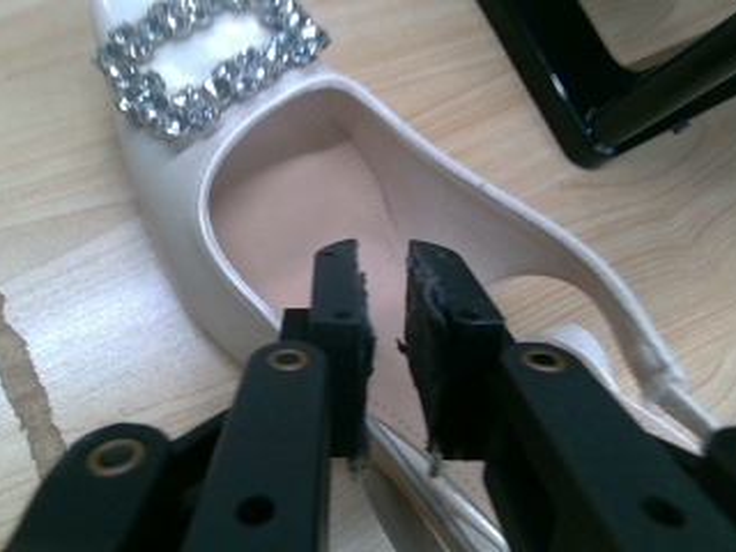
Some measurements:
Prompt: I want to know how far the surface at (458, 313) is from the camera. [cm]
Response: 8.1 centimetres.

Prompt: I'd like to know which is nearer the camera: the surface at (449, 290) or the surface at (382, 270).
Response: The surface at (449, 290).

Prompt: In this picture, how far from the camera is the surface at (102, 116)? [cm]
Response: 15.4 centimetres.

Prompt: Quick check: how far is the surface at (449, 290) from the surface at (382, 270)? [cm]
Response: 8.5 centimetres.

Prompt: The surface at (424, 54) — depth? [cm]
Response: 20.3 centimetres.

